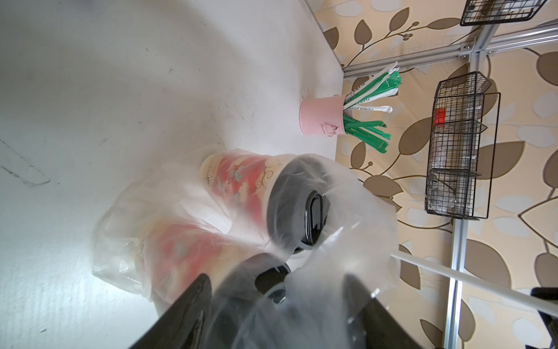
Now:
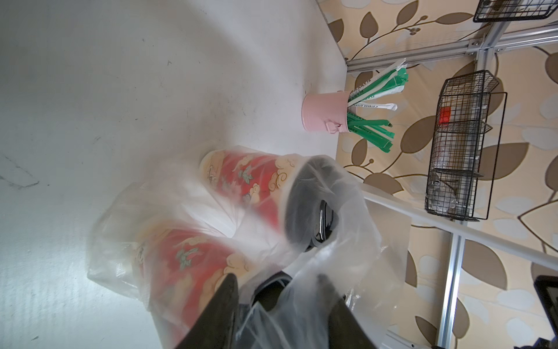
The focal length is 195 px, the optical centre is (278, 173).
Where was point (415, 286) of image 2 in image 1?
[418, 288]
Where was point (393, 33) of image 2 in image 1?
[386, 39]
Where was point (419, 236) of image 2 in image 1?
[421, 237]
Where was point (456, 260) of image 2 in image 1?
[459, 260]
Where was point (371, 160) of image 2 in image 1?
[370, 163]
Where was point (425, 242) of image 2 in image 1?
[427, 243]
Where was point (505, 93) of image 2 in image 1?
[498, 94]
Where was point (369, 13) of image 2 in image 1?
[362, 21]
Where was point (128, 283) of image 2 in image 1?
[131, 278]
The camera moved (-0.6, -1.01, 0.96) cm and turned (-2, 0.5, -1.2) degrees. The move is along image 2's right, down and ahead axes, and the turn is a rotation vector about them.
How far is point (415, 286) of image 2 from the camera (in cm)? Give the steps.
Same point in image 1: (418, 288)
Lens distortion: small, but non-square pixels can throw off triangulation
Depth by eye ≈ 67.6 cm
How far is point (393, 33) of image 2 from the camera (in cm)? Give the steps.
Same point in image 1: (386, 39)
Lens distortion: small, but non-square pixels can throw off triangulation
Depth by eye ≈ 61.5 cm
